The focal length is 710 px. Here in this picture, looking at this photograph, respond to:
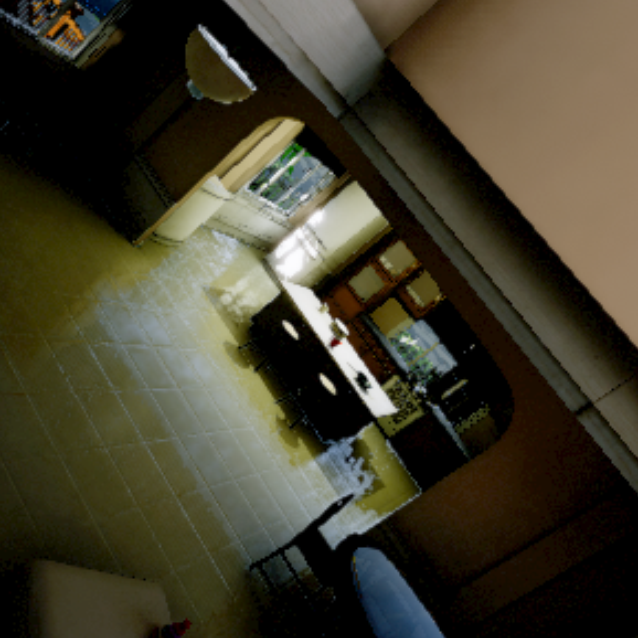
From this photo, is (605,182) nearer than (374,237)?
Yes

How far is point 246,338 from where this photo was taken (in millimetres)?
8957

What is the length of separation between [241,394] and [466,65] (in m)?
6.19

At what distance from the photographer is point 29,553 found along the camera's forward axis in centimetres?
380

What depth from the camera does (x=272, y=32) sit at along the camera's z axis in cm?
153

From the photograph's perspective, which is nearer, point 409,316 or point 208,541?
point 208,541

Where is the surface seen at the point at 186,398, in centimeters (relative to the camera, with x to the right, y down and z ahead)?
(-127, 75, 655)

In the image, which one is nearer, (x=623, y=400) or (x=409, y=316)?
(x=623, y=400)

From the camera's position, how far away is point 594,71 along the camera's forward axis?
1701mm

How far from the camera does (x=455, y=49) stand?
1815 mm

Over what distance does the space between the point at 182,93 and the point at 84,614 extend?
5.98 meters

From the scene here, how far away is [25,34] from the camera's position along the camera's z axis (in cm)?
709

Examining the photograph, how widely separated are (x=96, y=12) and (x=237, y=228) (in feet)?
27.1

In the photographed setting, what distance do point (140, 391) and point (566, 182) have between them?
190 inches

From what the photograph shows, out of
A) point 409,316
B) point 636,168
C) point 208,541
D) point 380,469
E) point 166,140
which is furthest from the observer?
point 409,316

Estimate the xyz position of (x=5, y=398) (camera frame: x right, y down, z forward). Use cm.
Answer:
(-206, 52, 446)

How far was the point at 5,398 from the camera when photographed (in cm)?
446

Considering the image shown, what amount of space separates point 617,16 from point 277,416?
6.77 metres

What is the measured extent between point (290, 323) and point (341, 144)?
264 centimetres

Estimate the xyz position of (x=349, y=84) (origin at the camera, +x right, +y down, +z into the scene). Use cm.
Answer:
(7, -62, 189)

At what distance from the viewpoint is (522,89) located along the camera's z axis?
1753mm

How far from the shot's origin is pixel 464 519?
648 cm

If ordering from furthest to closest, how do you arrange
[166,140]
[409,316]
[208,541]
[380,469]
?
[409,316]
[380,469]
[166,140]
[208,541]
